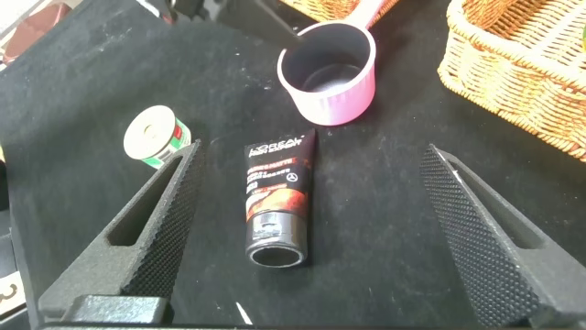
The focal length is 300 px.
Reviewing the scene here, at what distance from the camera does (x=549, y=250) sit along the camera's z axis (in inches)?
2.98

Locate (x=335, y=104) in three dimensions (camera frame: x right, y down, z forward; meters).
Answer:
(0.039, -0.055, 0.258)

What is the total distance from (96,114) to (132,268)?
447 millimetres

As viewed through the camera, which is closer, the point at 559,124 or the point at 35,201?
the point at 559,124

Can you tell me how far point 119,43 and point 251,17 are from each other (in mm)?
394

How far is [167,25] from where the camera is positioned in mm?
465

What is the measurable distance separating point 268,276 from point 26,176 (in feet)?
1.341

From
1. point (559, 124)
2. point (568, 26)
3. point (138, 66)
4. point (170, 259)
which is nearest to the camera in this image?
point (170, 259)

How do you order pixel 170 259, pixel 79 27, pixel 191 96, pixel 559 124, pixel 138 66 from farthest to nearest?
pixel 79 27 → pixel 138 66 → pixel 191 96 → pixel 559 124 → pixel 170 259

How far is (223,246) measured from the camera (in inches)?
11.00

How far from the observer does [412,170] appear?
252 millimetres

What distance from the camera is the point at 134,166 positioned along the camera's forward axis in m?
0.361

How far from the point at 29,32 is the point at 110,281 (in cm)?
200.7

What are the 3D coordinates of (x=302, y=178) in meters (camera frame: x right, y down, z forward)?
(0.010, 0.009, 0.255)

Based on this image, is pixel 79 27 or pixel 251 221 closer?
pixel 251 221

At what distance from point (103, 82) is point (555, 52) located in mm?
559

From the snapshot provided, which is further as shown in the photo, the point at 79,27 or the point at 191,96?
the point at 79,27

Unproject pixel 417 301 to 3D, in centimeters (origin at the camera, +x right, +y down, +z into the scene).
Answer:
(9.2, 9.6, 21.3)

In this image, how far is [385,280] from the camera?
0.225 metres

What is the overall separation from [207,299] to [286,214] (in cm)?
11.3

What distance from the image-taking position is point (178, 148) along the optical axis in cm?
32.6

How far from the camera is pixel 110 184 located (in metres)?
0.361

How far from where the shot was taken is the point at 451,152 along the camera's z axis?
0.812ft
